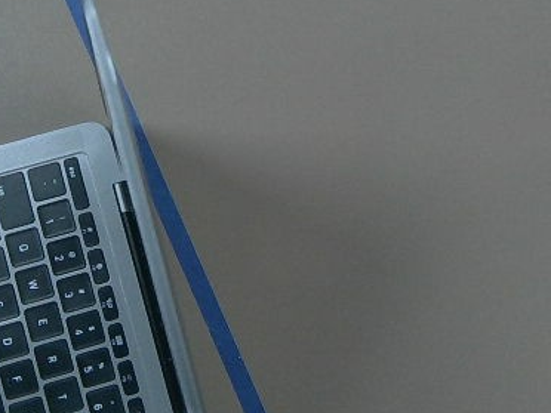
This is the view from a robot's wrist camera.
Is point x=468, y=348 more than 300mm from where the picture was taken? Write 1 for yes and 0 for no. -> 1
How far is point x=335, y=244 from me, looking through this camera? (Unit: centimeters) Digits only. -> 36.7
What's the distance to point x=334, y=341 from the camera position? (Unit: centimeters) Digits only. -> 36.8
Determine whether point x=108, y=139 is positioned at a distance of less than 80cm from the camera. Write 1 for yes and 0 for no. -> 1
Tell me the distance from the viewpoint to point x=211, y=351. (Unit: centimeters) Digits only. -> 36.5
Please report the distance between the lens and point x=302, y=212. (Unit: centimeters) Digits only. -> 36.6
